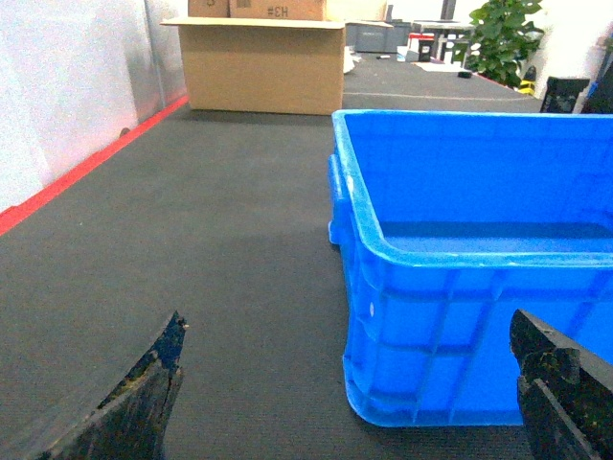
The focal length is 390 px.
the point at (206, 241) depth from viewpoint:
0.548 meters
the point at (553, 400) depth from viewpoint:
0.085 meters
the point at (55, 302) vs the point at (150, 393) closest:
The point at (150, 393)
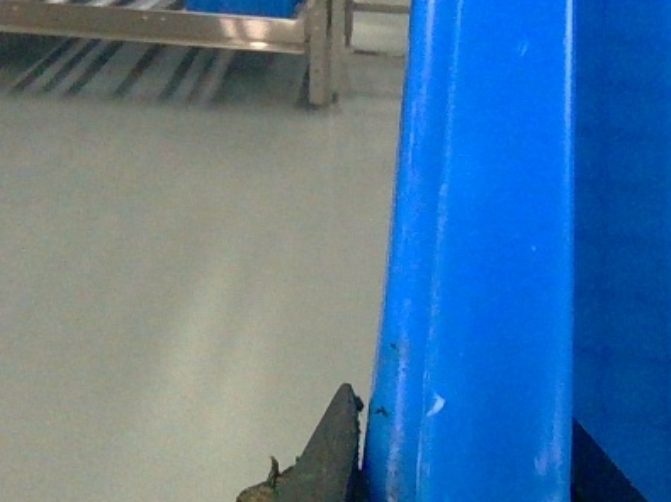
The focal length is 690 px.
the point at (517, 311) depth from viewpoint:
0.072 meters
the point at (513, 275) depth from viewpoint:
0.073 meters
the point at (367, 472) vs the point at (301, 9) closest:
The point at (367, 472)
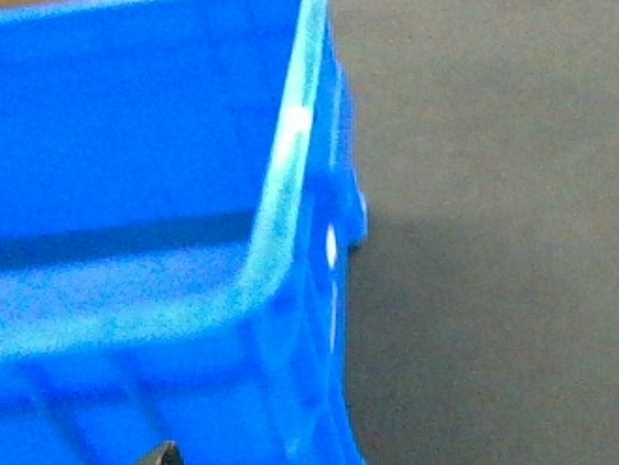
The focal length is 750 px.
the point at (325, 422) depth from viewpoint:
0.289 meters
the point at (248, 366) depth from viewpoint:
0.235 meters
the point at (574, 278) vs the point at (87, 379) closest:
The point at (87, 379)
